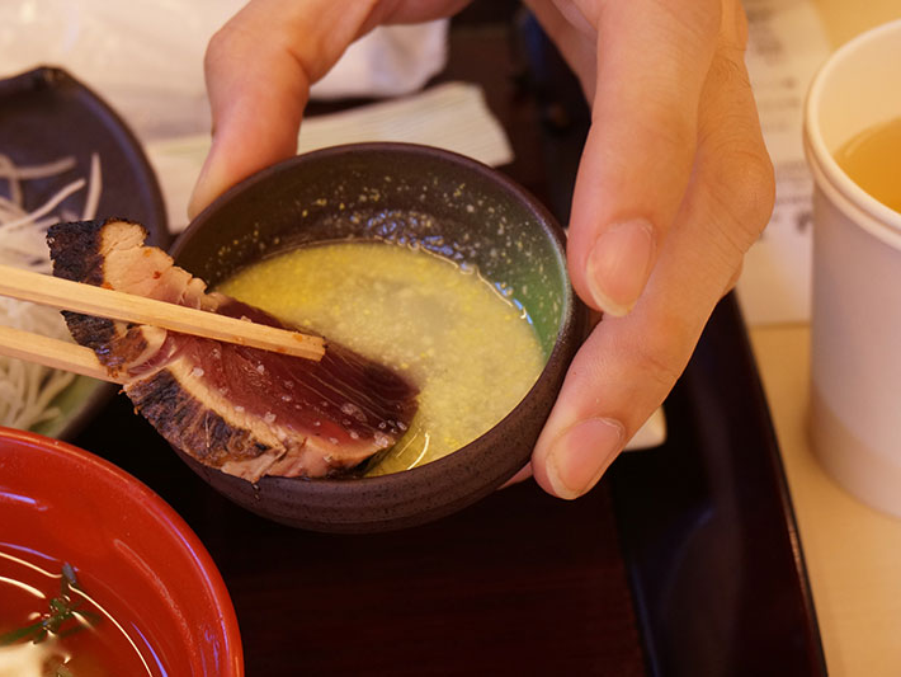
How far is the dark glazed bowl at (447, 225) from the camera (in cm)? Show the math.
Edges: (172, 256), (566, 256)
True span ≈ 8.6 cm
Apparent span = 566 - 172 = 394 px
Focal length ≈ 1790 px
Depth = focal length × true span / apparent span = 1790 × 8.6 / 394 = 39.1 cm
